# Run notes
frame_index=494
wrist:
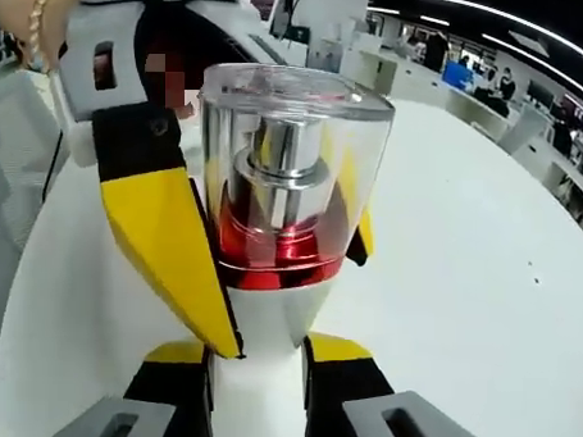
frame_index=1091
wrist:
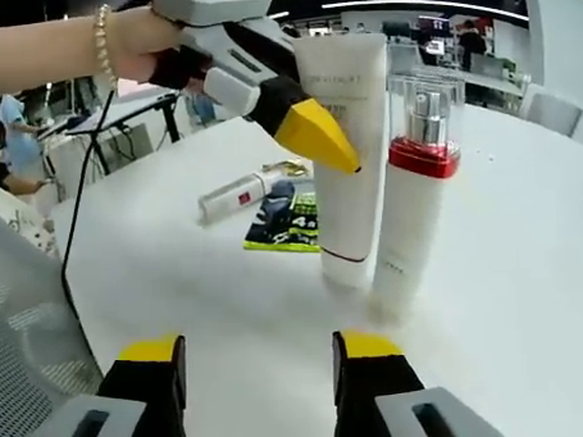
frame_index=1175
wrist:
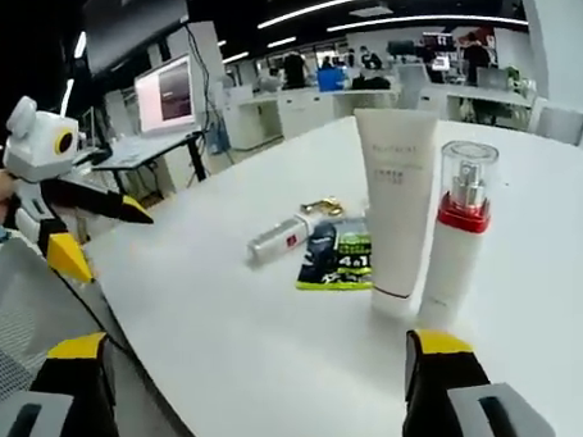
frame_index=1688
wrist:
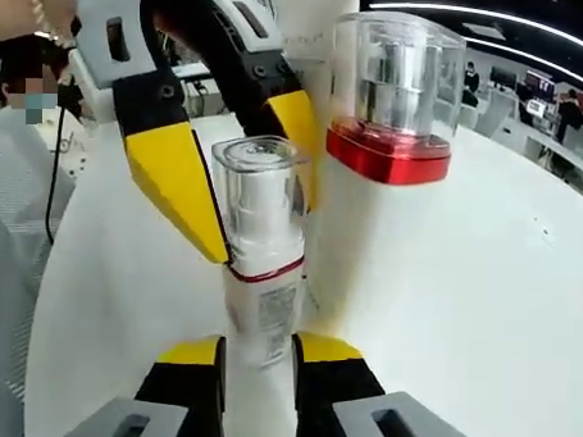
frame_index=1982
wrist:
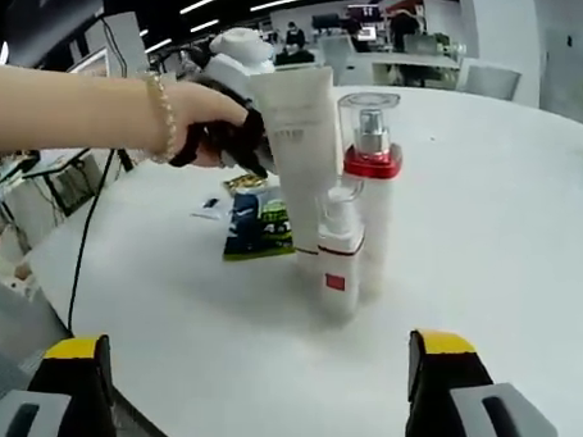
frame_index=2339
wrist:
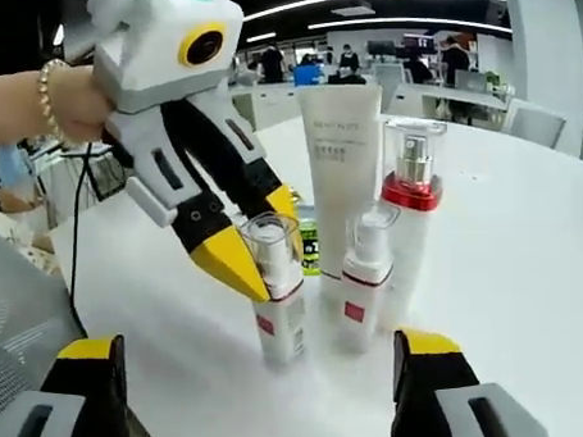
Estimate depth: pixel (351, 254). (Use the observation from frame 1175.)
Approximately 33.5 cm
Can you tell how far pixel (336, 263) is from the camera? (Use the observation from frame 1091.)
Approximately 21.6 cm
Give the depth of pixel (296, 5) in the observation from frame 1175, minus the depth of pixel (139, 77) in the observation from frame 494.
406.9 cm
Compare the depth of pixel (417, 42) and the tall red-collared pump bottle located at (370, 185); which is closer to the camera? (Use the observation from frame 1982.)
The tall red-collared pump bottle located at (370, 185)
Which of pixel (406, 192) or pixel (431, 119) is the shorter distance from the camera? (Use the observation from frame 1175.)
Pixel (431, 119)
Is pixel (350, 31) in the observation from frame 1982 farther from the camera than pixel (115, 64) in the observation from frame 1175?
Yes
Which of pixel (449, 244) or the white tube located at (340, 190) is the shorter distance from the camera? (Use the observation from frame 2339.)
The white tube located at (340, 190)
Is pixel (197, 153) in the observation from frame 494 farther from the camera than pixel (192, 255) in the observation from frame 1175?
No
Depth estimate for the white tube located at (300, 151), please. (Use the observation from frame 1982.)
Approximately 19.4 cm
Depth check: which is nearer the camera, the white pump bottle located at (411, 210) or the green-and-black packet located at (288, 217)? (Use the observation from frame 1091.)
The white pump bottle
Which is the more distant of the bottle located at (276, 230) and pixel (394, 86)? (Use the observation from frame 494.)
Pixel (394, 86)
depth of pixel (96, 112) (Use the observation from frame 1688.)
Approximately 6.7 cm
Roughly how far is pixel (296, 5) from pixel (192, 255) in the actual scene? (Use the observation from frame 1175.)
Approximately 564.0 cm
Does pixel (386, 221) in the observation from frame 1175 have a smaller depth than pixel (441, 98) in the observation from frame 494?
Yes
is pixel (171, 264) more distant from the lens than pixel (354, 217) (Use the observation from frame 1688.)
Yes
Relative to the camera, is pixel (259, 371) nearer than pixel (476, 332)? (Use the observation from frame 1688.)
Yes
